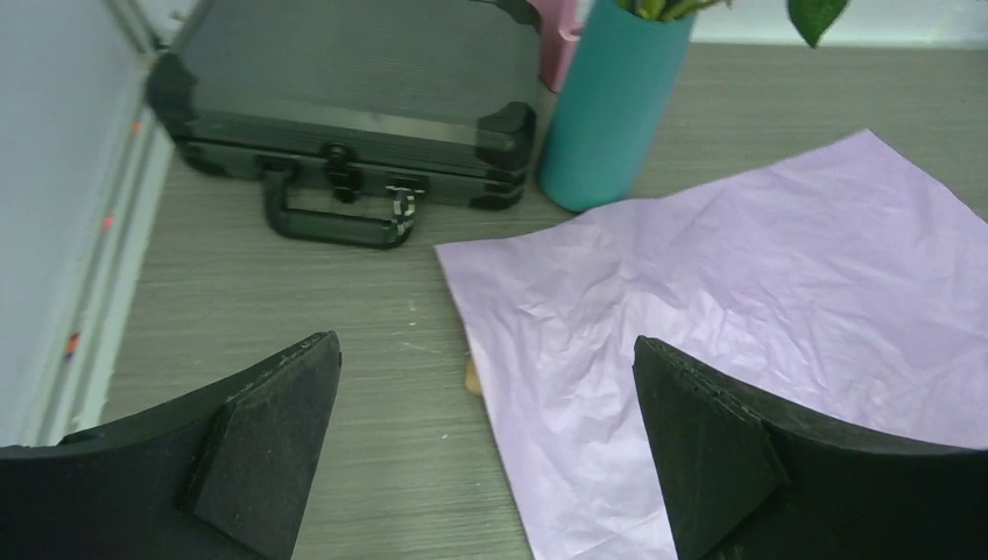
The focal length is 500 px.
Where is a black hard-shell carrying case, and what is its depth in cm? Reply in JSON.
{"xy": [354, 98], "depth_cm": 42.9}
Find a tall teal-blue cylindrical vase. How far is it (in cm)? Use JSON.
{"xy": [629, 55], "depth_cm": 35.6}
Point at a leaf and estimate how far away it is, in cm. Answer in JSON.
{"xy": [814, 26], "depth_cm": 27.4}
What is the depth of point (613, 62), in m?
0.36
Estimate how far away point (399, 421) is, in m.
0.41
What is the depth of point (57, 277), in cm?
45.2
